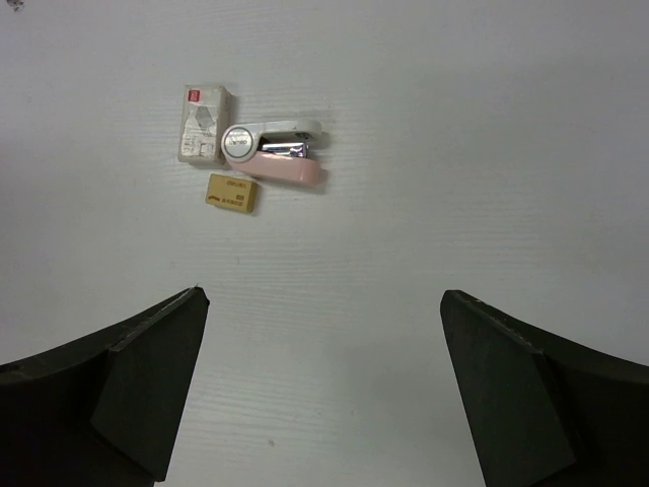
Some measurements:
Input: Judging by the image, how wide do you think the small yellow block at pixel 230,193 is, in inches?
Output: Approximately 0.9 in
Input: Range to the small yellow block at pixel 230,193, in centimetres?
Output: Approximately 27.8 cm
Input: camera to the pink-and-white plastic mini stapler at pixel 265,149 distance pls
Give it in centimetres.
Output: Approximately 26.4 cm
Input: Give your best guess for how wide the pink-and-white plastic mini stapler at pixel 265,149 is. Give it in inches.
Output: Approximately 1.4 in
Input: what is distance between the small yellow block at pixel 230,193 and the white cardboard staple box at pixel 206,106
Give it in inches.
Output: Approximately 2.5 in
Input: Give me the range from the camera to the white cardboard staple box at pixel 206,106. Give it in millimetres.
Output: Approximately 280 mm
